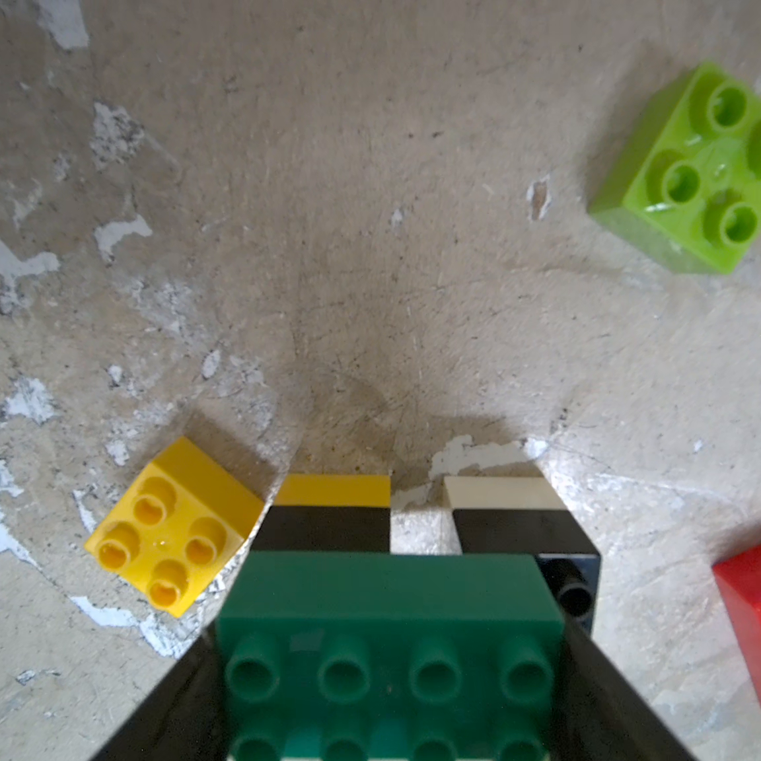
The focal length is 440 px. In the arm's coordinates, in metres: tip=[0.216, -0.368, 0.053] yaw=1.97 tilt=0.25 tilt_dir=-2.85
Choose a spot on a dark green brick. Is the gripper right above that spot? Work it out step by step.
Dark green brick: at (384, 658)
Going straight down, the gripper lands at: (397, 640)
Offset right in the image: about -0.003 m
Offset up in the image: about 0.011 m (as if seen from straight overhead; perspective puts the point's pixel below the landing spot)
Image right, in the arm's axes = (cos(yaw), sin(yaw)) = (cos(1.97), sin(1.97)) = (-0.389, 0.921)
Image up, in the arm's axes = (-sin(yaw), cos(yaw)) = (-0.921, -0.389)
Move = offset right * image right + offset up * image up = -0.003 * (-0.389, 0.921) + 0.011 * (-0.921, -0.389) = (-0.009, -0.007) m
Goal = tip + move = (0.216, -0.368) + (-0.009, -0.007) = (0.207, -0.375) m
Distance to move = sqrt((-0.009)^2 + (-0.007)^2) = 0.011 m
Lined up (within 0.02 m)? 0.011 < 0.02, so yes
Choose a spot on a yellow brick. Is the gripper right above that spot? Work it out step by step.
Yellow brick: at (172, 524)
Going straight down, the gripper lands at: (397, 640)
Offset right in the image: about -0.059 m
Offset up in the image: about 0.012 m
Image right, in the arm's axes = (cos(yaw), sin(yaw)) = (cos(1.97), sin(1.97)) = (-0.389, 0.921)
Image up, in the arm's axes = (-sin(yaw), cos(yaw)) = (-0.921, -0.389)
Move = offset right * image right + offset up * image up = -0.059 * (-0.389, 0.921) + 0.012 * (-0.921, -0.389) = (0.012, -0.059) m
Goal = tip + move = (0.216, -0.368) + (0.012, -0.059) = (0.228, -0.427) m
Distance to move = sqrt(0.012^2 + (-0.059)^2) = 0.060 m
Lined up (within 0.02 m)? 0.060 >= 0.02, so no
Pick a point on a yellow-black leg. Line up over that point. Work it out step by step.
Yellow-black leg: at (327, 524)
Going straight down, the gripper lands at: (397, 640)
Offset right in the image: about -0.017 m
Offset up in the image: about 0.017 m
Image right, in the arm's axes = (cos(yaw), sin(yaw)) = (cos(1.97), sin(1.97)) = (-0.389, 0.921)
Image up, in the arm's axes = (-sin(yaw), cos(yaw)) = (-0.921, -0.389)
Move = offset right * image right + offset up * image up = -0.017 * (-0.389, 0.921) + 0.017 * (-0.921, -0.389) = (-0.009, -0.022) m
Goal = tip + move = (0.216, -0.368) + (-0.009, -0.022) = (0.207, -0.390) m
Distance to move = sqrt((-0.009)^2 + (-0.022)^2) = 0.024 m
Lined up already (within 0.02 m)? 0.024 >= 0.02, so no
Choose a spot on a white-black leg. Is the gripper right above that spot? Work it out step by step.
White-black leg: at (515, 533)
Going straight down, the gripper lands at: (397, 640)
Offset right in the image: about 0.029 m
Offset up in the image: about 0.015 m
Image right, in the arm's axes = (cos(yaw), sin(yaw)) = (cos(1.97), sin(1.97)) = (-0.389, 0.921)
Image up, in the arm's axes = (-sin(yaw), cos(yaw)) = (-0.921, -0.389)
Move = offset right * image right + offset up * image up = 0.029 * (-0.389, 0.921) + 0.015 * (-0.921, -0.389) = (-0.025, 0.021) m
Goal = tip + move = (0.216, -0.368) + (-0.025, 0.021) = (0.191, -0.347) m
Distance to move = sqrt((-0.025)^2 + 0.021^2) = 0.033 m
Lined up (within 0.02 m)? 0.033 >= 0.02, so no
